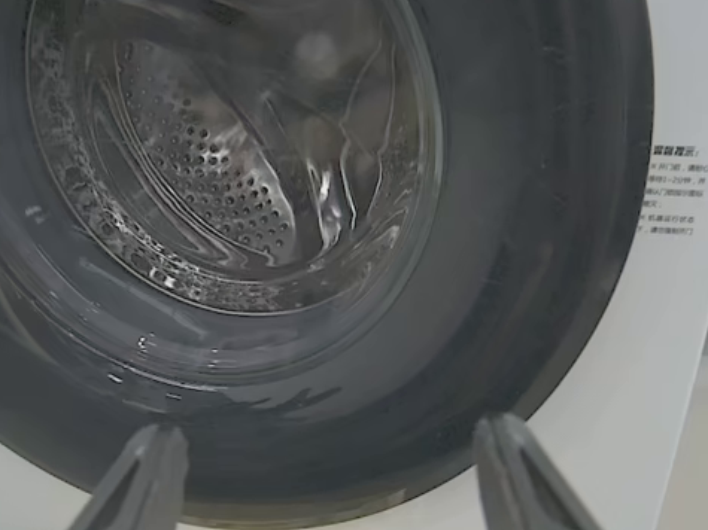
The surface at <257, 304> is how far from the camera?

0.500 m

Which is closer to the camera if you compare the surface at <368, 496> and the surface at <251, 273>?

the surface at <368, 496>

Which one's nearer, the surface at <140, 237> or the surface at <583, 104>?

the surface at <583, 104>

Camera distance of the surface at <43, 3>?

0.431 m

Using depth, how far is the surface at <356, 512> from the surface at <257, 304>?

0.152 m

What distance is the surface at <356, 512> from the camera at?

0.445 m

